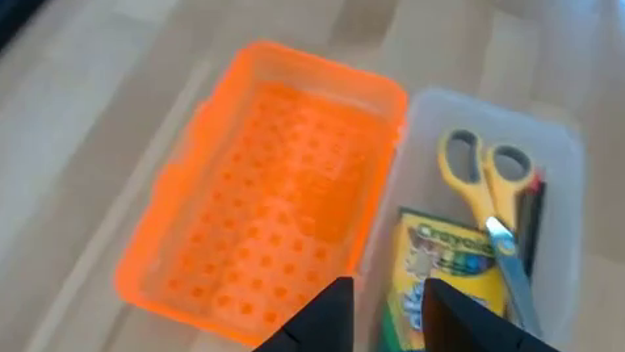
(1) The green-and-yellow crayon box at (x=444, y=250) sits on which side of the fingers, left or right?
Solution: Hmm, right.
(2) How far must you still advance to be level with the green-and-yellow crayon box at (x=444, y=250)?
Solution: 148 mm.
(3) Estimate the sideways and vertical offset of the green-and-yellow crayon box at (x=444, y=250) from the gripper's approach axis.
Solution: Shift 48 mm to the right and 49 mm down.
